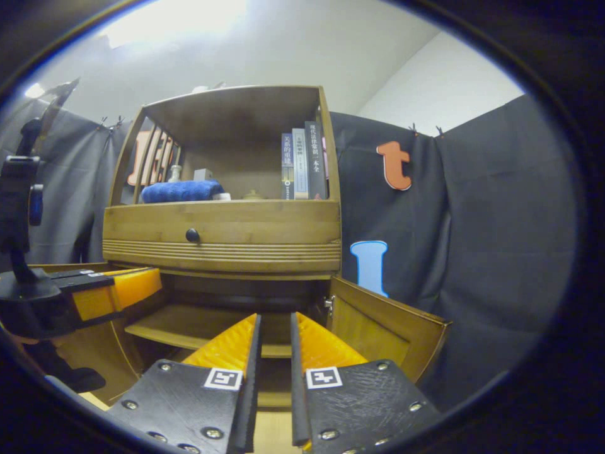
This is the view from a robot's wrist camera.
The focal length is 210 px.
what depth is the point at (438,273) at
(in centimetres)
66.1 cm
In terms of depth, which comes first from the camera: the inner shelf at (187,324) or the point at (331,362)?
the point at (331,362)
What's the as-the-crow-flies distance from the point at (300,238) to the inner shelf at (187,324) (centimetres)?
40.5 cm
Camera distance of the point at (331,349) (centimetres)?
9.0 cm
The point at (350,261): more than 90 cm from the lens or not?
no
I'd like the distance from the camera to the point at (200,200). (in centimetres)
35.7 cm
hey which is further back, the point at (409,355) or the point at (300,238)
the point at (300,238)
